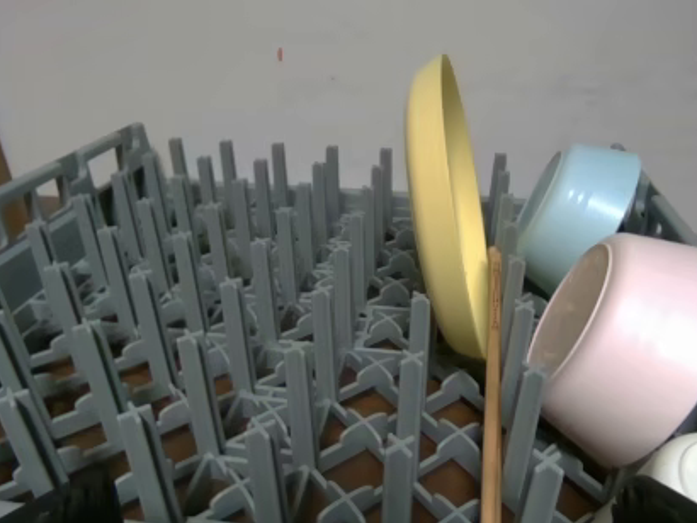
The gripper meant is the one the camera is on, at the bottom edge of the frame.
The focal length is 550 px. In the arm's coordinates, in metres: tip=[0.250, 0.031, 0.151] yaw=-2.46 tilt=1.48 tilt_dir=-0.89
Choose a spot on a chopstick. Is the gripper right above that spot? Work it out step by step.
Chopstick: pixel (492, 418)
Going straight down, the gripper lands: below the image
Gap right in the image ≈ 0.063 m
Gap up in the image ≈ 0.144 m
Image right, in the arm's axes = (cos(yaw), sin(yaw)) = (cos(-2.46), sin(-2.46)) = (-0.777, -0.630)
Image up, in the arm's axes = (-sin(yaw), cos(yaw)) = (0.630, -0.777)
Move = gap right · image right + gap up · image up = 0.063 · (-0.777, -0.630) + 0.144 · (0.630, -0.777) = (0.042, -0.152) m
Target = tip + move = (0.250, 0.031) + (0.042, -0.152) = (0.292, -0.121) m
Distance to move = √(0.042² + (-0.152)²) = 0.158 m
Lined up (within 0.02 m)? 0.158 ≥ 0.02, so no
